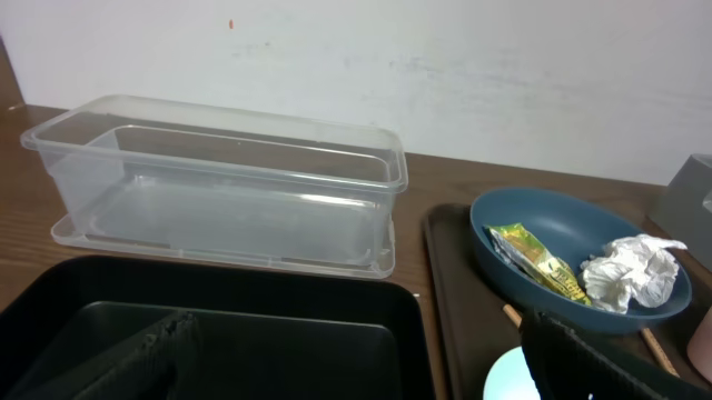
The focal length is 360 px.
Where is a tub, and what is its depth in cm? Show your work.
Pixel: (223, 190)
Endpoints: (44, 165), (394, 203)
Span in pixels = sqrt((394 - 44)^2 + (203 - 165)^2) = 352 px
True span ≈ 30.1 cm
Depth = focal length * true span / span in pixels = 360 * 30.1 / 352 = 30.8 cm
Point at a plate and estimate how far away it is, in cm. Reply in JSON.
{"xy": [556, 240], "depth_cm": 42.3}
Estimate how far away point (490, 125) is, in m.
0.594
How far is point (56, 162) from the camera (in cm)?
30.4
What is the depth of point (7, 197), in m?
0.390
